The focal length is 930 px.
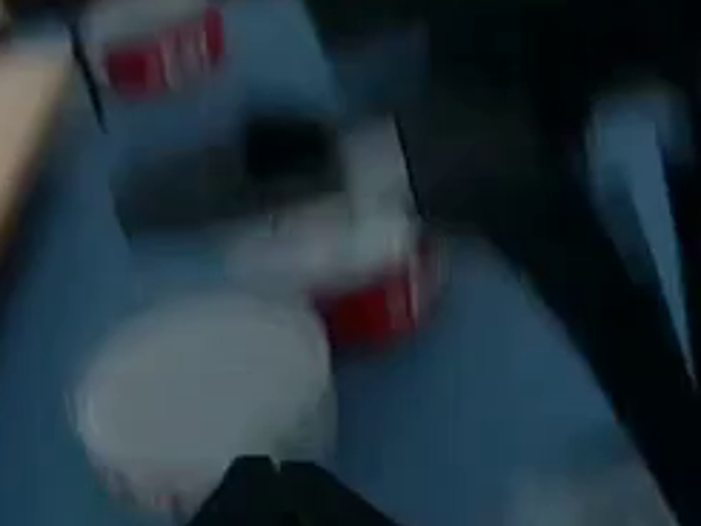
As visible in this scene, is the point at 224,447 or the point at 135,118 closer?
the point at 224,447

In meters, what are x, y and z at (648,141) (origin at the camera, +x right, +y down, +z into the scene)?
(0.121, -0.049, 0.415)

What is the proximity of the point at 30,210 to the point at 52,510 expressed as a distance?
0.645 feet

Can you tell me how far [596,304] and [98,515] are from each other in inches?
7.46

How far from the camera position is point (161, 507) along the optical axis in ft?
0.875

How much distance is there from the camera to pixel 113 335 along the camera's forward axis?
35.7 centimetres

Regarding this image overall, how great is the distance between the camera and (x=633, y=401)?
0.161 meters

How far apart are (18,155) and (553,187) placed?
0.304 metres

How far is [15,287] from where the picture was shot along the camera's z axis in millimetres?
393

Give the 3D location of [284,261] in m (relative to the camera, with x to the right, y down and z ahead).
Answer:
(-0.024, 0.000, 0.332)

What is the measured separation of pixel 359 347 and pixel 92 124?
0.816 feet

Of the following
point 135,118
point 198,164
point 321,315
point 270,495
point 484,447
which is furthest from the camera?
point 135,118

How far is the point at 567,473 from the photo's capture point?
0.281m

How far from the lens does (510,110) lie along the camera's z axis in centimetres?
15.4

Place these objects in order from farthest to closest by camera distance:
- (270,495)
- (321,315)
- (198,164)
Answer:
(321,315), (198,164), (270,495)

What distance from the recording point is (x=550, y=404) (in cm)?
30.4

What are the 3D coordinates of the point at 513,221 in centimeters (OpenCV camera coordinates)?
(2.5, -0.6, 15.3)

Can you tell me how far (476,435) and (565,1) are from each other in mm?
178

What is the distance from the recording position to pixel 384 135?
180mm

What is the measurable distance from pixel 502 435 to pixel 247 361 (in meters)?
0.083

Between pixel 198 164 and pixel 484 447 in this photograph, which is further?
pixel 484 447

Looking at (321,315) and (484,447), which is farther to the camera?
(321,315)

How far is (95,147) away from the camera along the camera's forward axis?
484 mm
